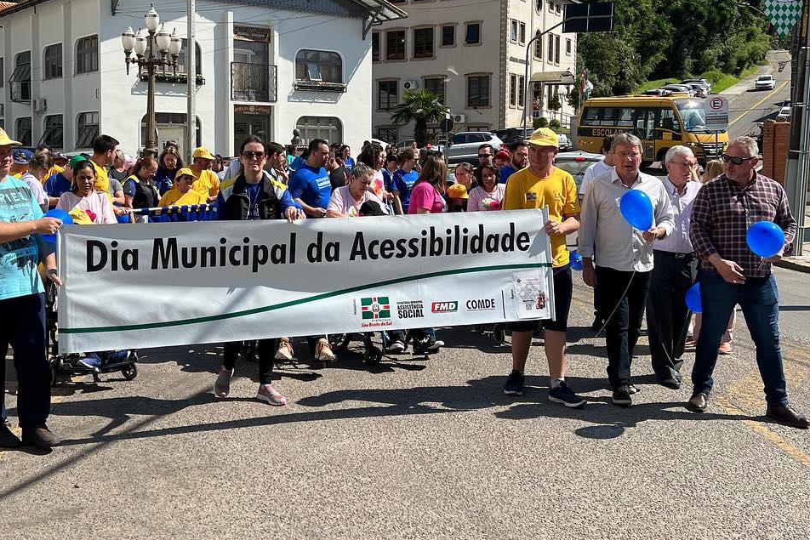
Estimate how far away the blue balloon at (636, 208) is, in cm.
569.5
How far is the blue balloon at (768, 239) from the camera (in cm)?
543.4
